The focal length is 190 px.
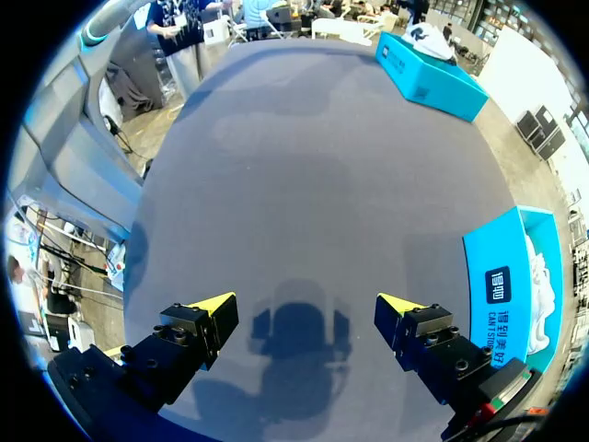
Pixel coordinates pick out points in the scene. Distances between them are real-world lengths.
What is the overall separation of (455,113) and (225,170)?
68.8cm

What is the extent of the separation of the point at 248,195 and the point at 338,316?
22.4 centimetres

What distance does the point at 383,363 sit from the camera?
0.21 meters

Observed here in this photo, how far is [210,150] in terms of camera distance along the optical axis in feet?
1.08

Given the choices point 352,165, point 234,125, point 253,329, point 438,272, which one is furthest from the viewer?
point 234,125

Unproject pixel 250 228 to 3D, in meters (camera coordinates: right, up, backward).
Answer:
(-0.083, -0.004, -0.277)

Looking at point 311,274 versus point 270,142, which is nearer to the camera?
point 311,274

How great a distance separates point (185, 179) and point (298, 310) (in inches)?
11.99

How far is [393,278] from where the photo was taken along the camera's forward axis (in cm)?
25.6

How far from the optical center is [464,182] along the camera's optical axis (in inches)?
12.77

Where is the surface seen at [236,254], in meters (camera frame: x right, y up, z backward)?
(-0.101, -0.041, -0.263)

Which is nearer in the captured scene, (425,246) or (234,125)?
(425,246)

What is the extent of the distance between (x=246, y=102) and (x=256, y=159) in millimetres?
202

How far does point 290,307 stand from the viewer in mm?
241

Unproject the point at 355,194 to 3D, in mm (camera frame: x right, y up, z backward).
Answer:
(78, 50, -301)

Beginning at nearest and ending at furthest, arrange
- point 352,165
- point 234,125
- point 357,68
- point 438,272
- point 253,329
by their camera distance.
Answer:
point 253,329 < point 438,272 < point 352,165 < point 234,125 < point 357,68

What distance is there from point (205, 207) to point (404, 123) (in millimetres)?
461

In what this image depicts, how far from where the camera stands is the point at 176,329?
2.40 inches

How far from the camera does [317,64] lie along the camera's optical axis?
47.1cm

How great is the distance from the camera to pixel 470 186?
1.057 ft

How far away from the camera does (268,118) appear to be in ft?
1.19

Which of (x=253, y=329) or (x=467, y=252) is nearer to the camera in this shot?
(x=253, y=329)

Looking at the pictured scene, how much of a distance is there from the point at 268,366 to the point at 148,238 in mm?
293
